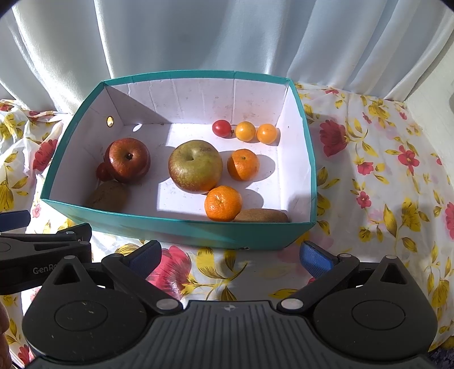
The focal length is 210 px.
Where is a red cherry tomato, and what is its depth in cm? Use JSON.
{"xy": [221, 127], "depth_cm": 31.7}
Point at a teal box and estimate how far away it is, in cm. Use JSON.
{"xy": [163, 109], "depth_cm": 31.5}
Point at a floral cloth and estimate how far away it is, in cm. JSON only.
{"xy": [385, 194], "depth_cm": 29.6}
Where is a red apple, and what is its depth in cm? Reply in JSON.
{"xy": [126, 158], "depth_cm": 25.8}
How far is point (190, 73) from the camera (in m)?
0.255
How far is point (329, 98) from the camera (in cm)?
38.9
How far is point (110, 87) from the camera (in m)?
0.262
